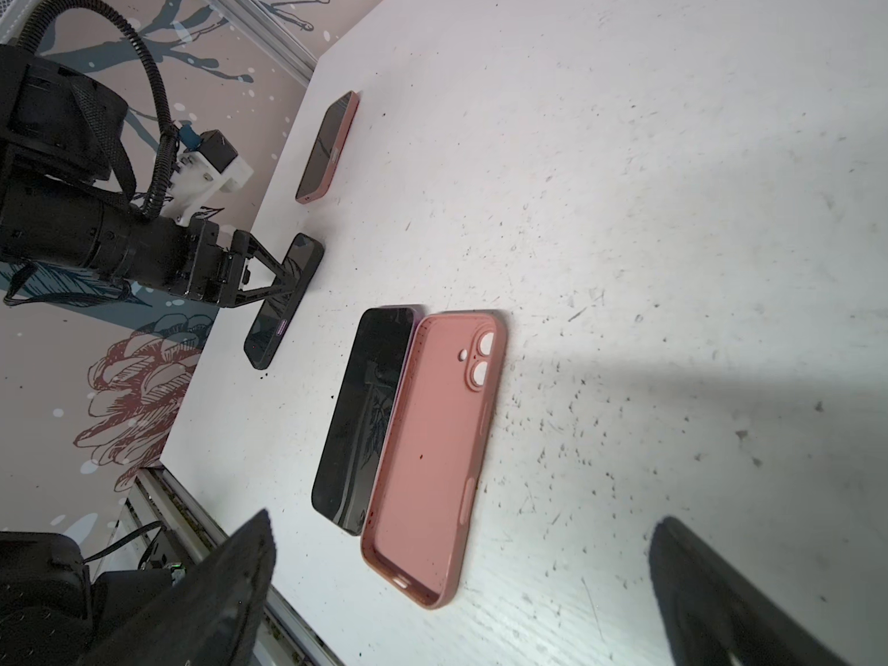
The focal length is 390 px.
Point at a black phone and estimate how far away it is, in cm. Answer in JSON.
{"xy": [305, 251], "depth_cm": 43.3}
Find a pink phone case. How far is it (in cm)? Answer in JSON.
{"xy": [431, 459], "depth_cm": 23.5}
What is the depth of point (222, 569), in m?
0.076
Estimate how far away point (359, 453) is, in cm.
27.0
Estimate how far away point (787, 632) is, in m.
0.060
